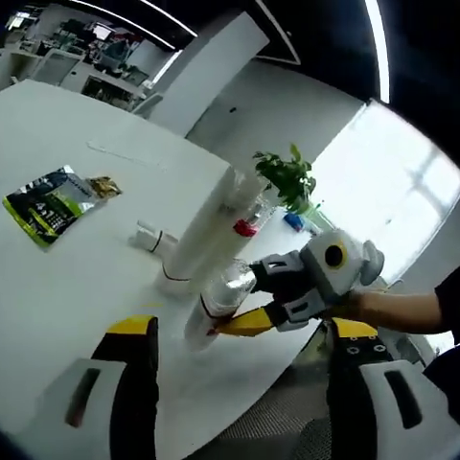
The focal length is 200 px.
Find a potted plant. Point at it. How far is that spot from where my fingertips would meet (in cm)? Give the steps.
Where the fingertips would meet: pixel (239, 307), depth ≈ 12.4 cm
Potted plant: pixel (289, 176), depth ≈ 97.2 cm
Forward = object depth - fingertip depth = 97.2 - 12.4 = 84.8 cm
Right of the fingertips ≈ 23.5 cm
Down from the fingertips ≈ -31.4 cm
Straight-line distance = sqrt(forward^2 + right^2 + down^2) = sqrt(84.8^2 + 23.5^2 + (-31.4)^2) = 93.4 cm
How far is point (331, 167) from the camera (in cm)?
235.7
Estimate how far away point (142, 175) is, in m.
0.439
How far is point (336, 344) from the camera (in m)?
0.076
